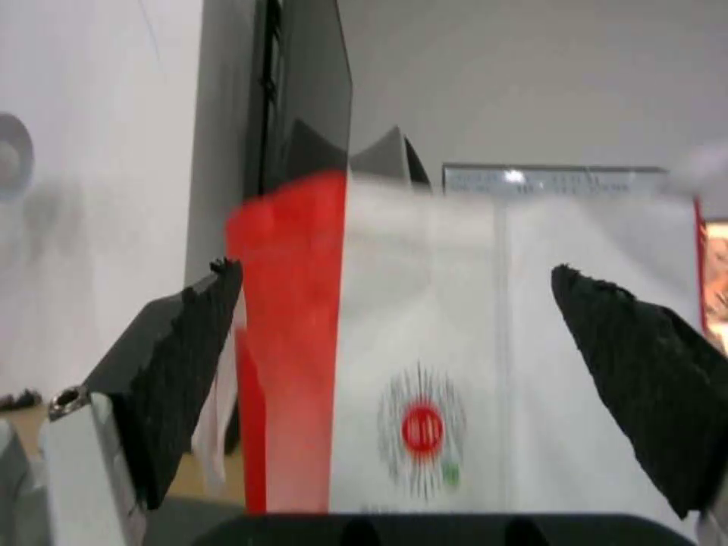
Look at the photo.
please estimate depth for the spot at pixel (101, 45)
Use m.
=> 0.823 metres, roughly.
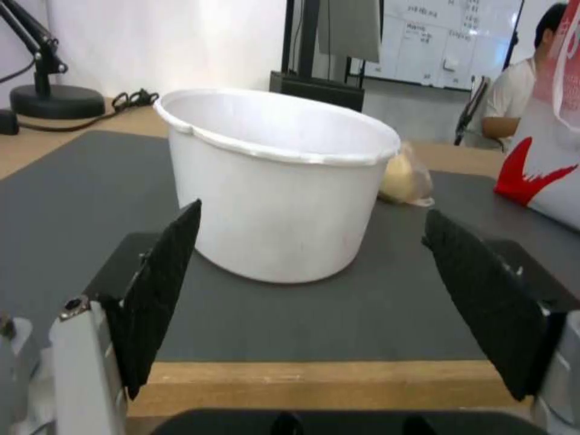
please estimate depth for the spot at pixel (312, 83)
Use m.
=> 0.623 metres, roughly.
